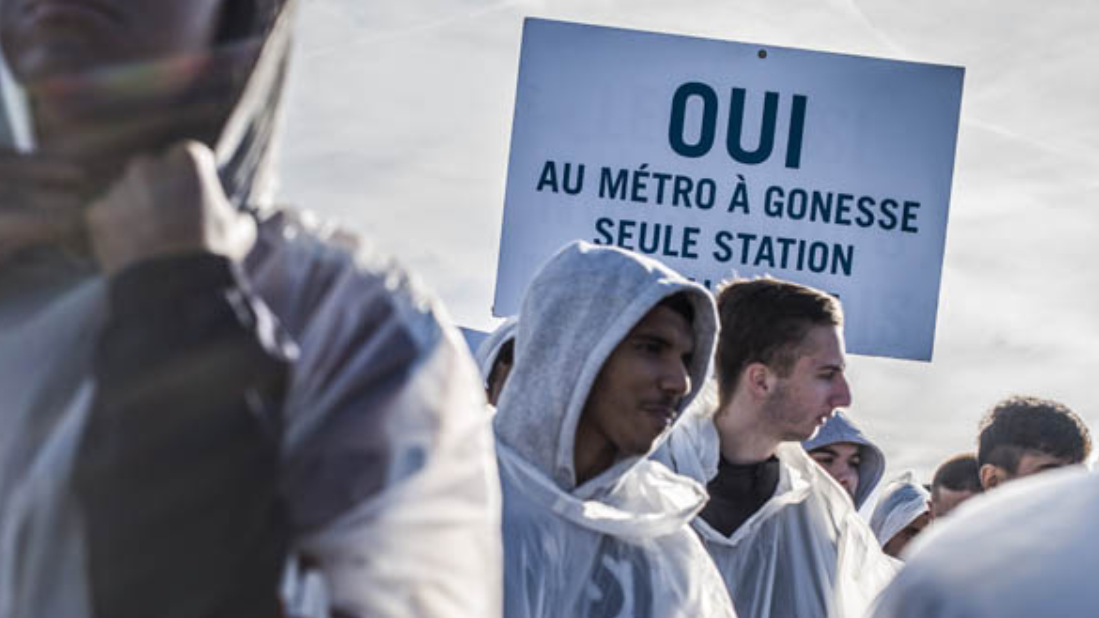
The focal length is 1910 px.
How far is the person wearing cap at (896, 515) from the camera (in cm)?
778.9
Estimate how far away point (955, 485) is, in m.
7.090
